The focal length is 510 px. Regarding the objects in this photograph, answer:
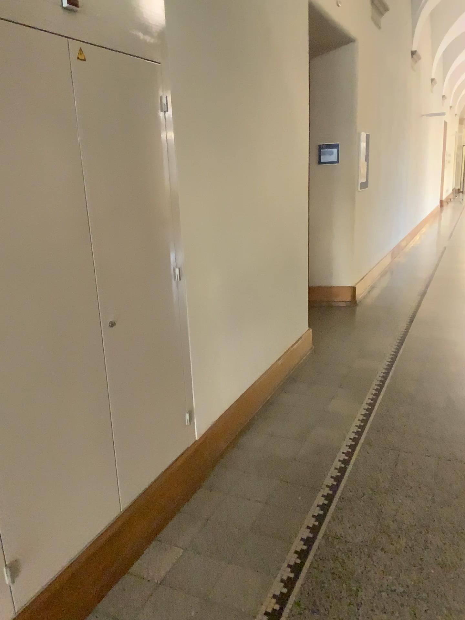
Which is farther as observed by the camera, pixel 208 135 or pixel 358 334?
pixel 358 334

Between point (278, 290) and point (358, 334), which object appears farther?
point (358, 334)

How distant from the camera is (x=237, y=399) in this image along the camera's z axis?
10.00 feet

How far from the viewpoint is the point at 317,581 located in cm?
195

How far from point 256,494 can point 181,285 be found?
106cm

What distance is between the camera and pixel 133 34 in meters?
1.90

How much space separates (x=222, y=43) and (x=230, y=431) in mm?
2046

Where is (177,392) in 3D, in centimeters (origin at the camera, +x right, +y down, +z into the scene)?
(-25, 42, 240)

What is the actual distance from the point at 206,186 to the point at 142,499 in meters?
1.47

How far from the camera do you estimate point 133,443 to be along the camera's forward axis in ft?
6.88

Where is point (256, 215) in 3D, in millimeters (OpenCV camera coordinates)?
(154, -533, 3129)

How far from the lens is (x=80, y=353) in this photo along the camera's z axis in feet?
5.81

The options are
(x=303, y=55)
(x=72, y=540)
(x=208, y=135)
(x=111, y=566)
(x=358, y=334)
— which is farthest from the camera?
(x=358, y=334)

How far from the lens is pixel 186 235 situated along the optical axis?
239cm

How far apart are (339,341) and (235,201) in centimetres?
213

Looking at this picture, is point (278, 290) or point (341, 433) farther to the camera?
point (278, 290)

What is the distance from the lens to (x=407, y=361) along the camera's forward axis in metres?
4.06

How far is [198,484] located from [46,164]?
1.70m

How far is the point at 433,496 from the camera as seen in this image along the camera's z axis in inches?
94.2

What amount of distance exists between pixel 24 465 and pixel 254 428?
67.8 inches

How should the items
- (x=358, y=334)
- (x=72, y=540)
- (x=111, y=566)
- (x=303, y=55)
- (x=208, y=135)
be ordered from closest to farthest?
1. (x=72, y=540)
2. (x=111, y=566)
3. (x=208, y=135)
4. (x=303, y=55)
5. (x=358, y=334)

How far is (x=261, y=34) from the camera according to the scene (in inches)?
118

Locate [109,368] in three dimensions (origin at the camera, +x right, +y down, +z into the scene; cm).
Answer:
(-46, 24, 191)
